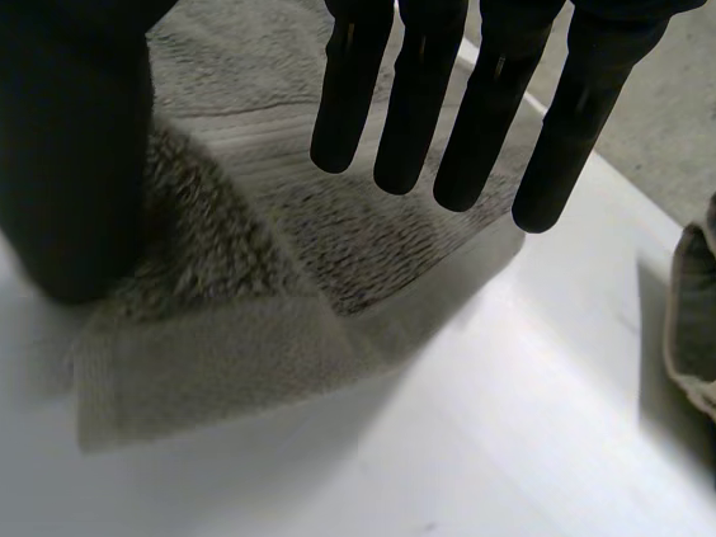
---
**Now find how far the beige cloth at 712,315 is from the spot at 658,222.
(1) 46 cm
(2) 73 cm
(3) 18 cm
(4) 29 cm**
4

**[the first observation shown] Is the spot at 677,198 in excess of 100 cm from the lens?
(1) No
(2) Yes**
1

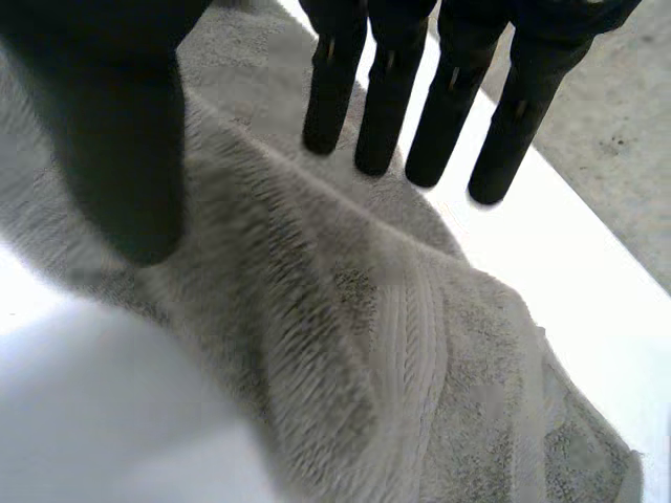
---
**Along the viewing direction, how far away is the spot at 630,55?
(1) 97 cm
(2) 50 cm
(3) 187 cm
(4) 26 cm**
2

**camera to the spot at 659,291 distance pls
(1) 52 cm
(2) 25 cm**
1

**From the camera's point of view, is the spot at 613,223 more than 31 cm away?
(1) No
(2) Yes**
2

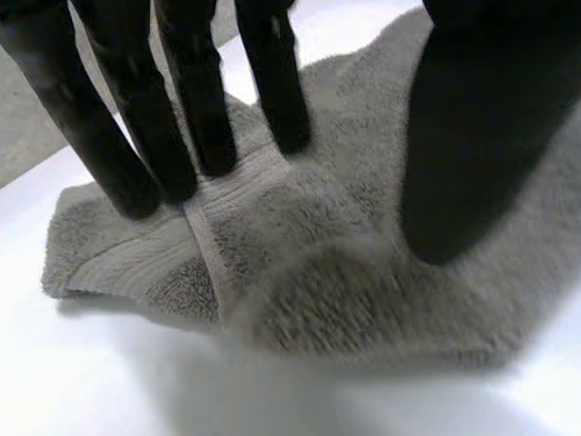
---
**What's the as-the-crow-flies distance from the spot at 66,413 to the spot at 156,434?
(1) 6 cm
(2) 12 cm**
1

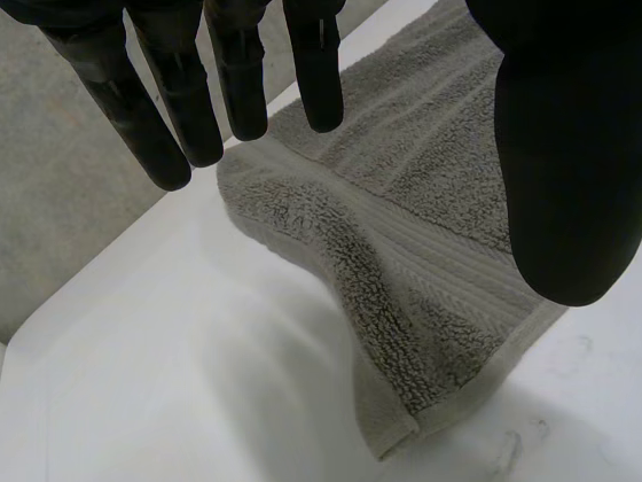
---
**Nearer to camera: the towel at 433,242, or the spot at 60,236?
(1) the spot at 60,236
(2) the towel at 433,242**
2

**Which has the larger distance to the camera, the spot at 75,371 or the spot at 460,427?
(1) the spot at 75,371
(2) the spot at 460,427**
1

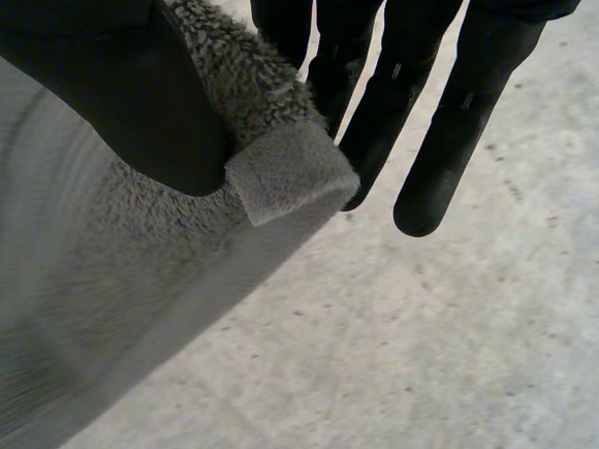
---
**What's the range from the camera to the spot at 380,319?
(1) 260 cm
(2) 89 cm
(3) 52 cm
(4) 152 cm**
3

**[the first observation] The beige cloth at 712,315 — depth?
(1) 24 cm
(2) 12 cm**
1

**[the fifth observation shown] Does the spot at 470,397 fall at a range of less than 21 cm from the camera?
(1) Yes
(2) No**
2

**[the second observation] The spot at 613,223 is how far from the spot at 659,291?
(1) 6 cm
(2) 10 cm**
2

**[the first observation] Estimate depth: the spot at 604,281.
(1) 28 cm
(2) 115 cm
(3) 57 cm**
1

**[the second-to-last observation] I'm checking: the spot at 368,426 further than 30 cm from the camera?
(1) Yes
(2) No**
2

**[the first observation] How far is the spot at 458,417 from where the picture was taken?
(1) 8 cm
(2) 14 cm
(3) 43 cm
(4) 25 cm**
2

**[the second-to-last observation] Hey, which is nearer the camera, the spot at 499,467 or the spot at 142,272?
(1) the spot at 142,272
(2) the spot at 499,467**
2

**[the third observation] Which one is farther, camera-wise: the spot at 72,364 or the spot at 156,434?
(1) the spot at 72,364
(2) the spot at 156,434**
1

